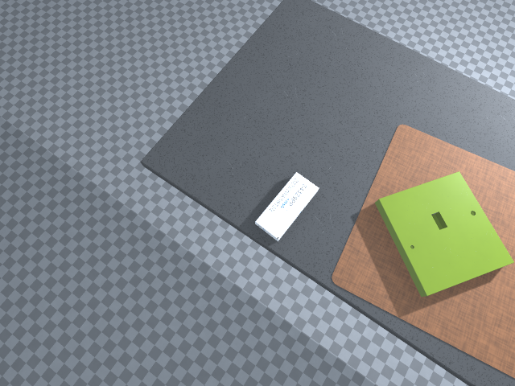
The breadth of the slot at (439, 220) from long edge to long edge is 1.7 centimeters.
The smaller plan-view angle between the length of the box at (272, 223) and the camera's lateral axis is 51°.
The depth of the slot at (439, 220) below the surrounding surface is 1.6 centimeters.
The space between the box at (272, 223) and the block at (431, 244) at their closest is 11.7 centimeters.
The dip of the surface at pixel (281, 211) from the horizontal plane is 0°.
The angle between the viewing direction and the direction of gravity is 20°.
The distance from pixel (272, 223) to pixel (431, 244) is 30.0 centimeters.
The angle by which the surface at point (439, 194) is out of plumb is 90°.
